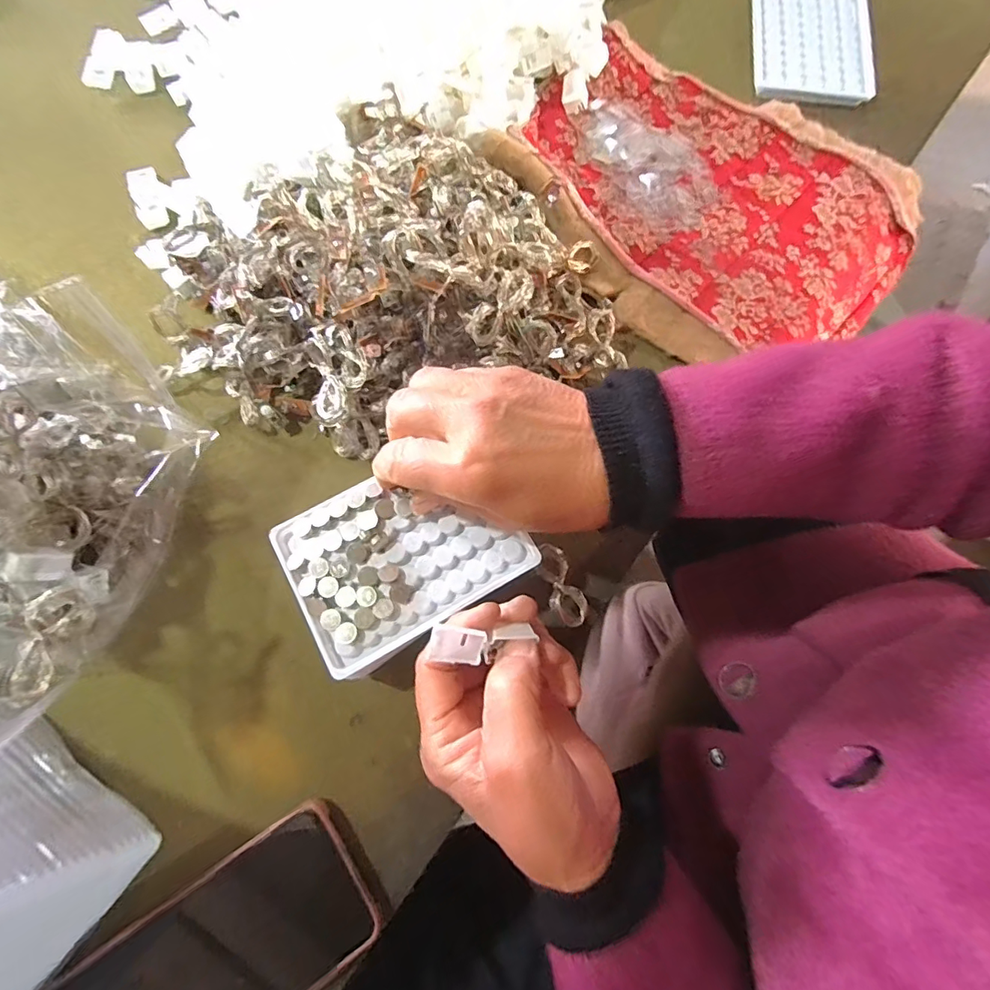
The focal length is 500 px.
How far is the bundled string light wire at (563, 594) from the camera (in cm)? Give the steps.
Opposite edges: (556, 546), (570, 629)
Physical span: about 5.0 cm
Apparent span = sqrt((570 - 556)^2 + (629 - 546)^2) = 84 px
Distance from the camera = focal length * physical span / apparent span = 500 * 5.0 / 84 = 29.8 cm
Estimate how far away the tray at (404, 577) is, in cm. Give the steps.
Opposite edges: (319, 651), (531, 538)
Physical span: about 13.8 cm
Apparent span = sqrt((531 - 319)^2 + (651 - 538)^2) = 240 px
Distance from the camera = focal length * physical span / apparent span = 500 * 13.8 / 240 = 28.8 cm
